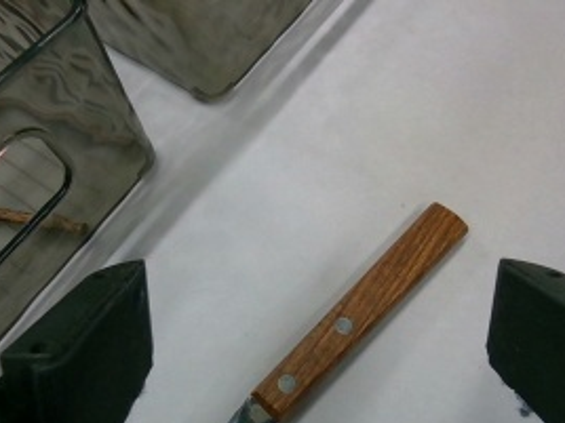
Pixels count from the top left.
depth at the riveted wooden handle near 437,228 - 16.6 centimeters
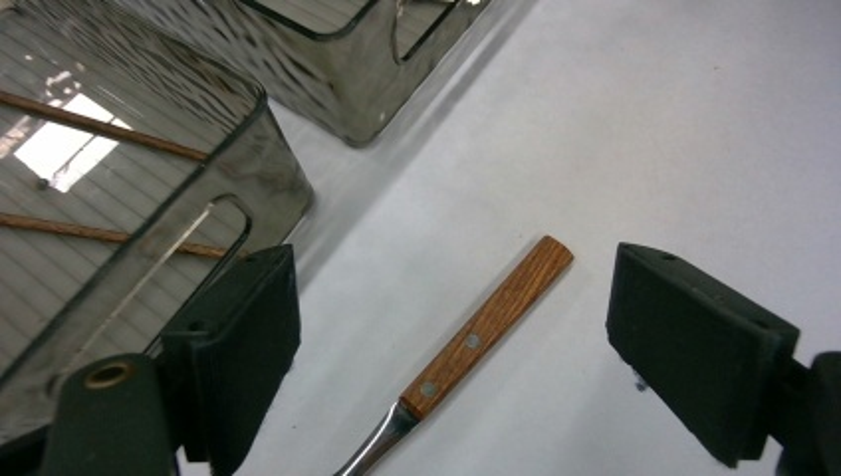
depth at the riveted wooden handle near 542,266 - 19.0 centimeters
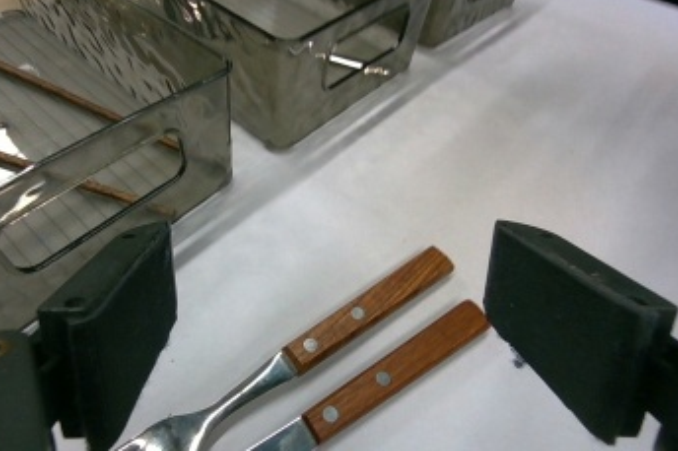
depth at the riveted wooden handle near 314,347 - 17.9 centimeters
